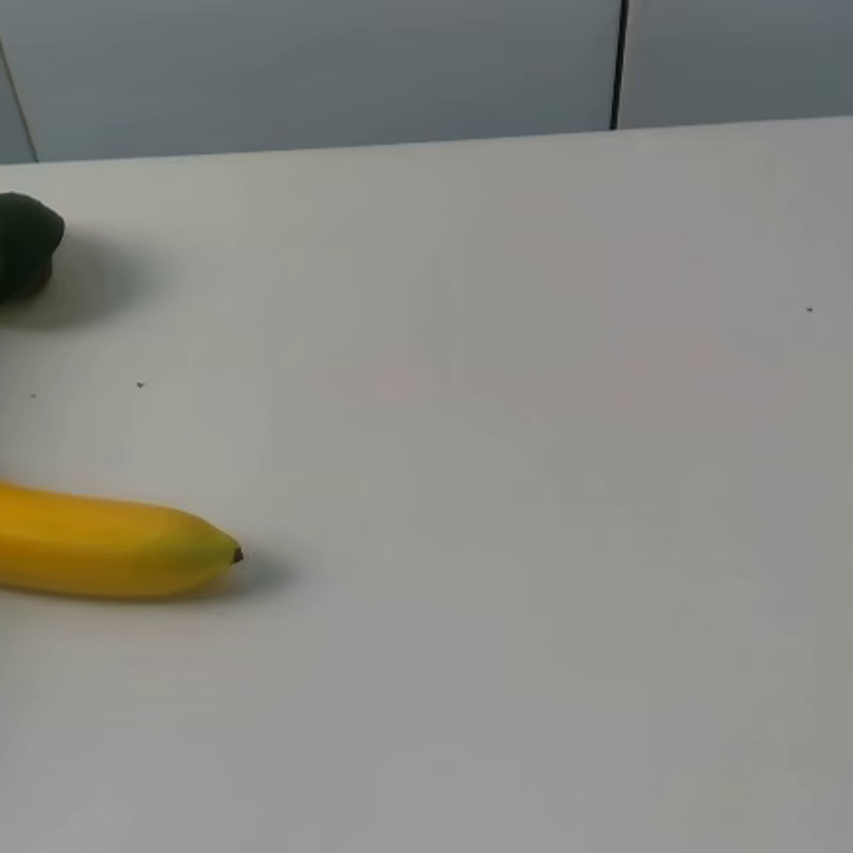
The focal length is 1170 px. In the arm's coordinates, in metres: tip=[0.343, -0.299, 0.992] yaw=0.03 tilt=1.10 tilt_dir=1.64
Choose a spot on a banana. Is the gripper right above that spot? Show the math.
Banana: at (33, 531)
Spot straight below the gripper: below the picture
Offset right in the picture ≈ -0.140 m
Offset up in the picture ≈ 0.208 m
Picture right, in the arm's axes = (cos(yaw), sin(yaw)) = (cos(0.03), sin(0.03)) = (1.000, 0.030)
Picture up, in the arm's axes = (-sin(yaw), cos(yaw)) = (-0.030, 1.000)
Move = offset right × picture right + offset up × picture up = -0.140 × (1.000, 0.030) + 0.208 × (-0.030, 1.000) = (-0.146, 0.204) m
New position = tip + move = (0.343, -0.299) + (-0.146, 0.204) = (0.197, -0.095) m
Distance to move = √((-0.146)² + 0.204²) = 0.251 m
Lined up (within 0.02 m)? 0.251 ≥ 0.02, so no
